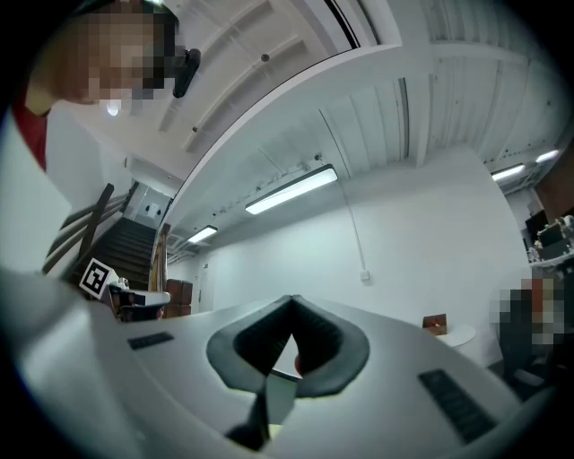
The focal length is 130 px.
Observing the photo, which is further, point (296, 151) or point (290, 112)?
point (296, 151)

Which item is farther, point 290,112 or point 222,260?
point 222,260

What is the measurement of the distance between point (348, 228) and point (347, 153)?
870mm

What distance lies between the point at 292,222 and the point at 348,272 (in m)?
1.056

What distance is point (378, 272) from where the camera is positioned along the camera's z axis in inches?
46.14

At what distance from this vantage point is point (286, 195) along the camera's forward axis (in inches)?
58.10

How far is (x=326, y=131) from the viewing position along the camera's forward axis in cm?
114.4

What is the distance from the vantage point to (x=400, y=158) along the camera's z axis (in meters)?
1.355

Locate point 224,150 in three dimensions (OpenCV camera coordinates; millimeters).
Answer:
(-587, -676, 1016)

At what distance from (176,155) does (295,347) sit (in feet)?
22.811

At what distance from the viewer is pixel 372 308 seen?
3.537ft

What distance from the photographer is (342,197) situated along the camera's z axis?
169.7cm

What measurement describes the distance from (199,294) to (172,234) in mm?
1686

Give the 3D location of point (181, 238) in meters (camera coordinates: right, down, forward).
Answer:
(-2.728, 0.264, 2.797)

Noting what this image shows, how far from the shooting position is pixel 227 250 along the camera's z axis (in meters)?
2.770

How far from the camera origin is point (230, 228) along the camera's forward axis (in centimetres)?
297.8

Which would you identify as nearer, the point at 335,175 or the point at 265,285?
the point at 335,175
